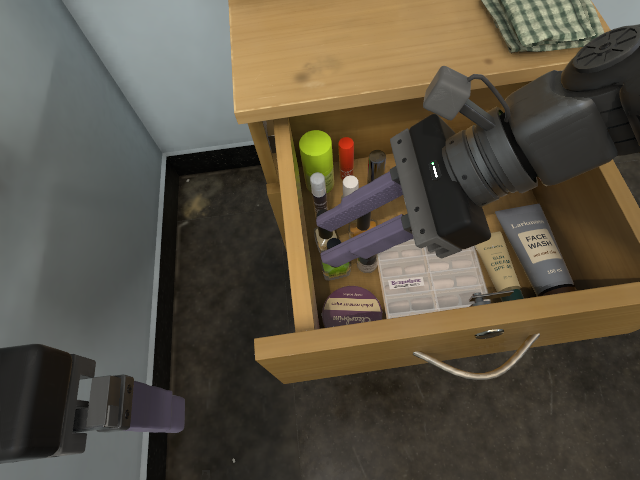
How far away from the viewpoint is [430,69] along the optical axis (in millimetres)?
428

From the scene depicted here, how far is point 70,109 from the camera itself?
72.9 cm

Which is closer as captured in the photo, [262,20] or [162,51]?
[262,20]

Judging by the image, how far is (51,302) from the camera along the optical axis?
24.16 inches

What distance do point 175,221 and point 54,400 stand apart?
3.295ft

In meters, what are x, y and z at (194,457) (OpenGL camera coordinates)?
(-0.273, -0.473, -0.896)

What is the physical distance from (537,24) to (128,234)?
0.81 meters

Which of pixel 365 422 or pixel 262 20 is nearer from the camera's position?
pixel 262 20

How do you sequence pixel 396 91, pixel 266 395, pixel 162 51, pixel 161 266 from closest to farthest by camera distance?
pixel 396 91
pixel 162 51
pixel 266 395
pixel 161 266

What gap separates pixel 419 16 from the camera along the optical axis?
1.524ft

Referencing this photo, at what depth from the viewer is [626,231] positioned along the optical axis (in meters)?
0.39

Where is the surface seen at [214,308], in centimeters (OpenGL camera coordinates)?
(-26.7, -17.3, -104.1)

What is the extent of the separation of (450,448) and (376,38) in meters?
0.81

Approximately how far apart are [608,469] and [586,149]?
866mm

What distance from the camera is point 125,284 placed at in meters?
0.84

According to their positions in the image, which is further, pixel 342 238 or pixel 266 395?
pixel 266 395

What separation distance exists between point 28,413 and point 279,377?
0.27 metres

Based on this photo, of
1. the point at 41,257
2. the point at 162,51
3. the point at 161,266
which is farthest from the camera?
the point at 161,266

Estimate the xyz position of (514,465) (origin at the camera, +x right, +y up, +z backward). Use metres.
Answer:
(0.401, -0.465, -0.850)

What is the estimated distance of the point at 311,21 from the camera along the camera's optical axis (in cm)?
47.3

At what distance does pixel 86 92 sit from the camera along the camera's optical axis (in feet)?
2.59

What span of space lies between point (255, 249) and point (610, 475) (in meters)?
0.92

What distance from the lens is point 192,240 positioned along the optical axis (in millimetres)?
1131
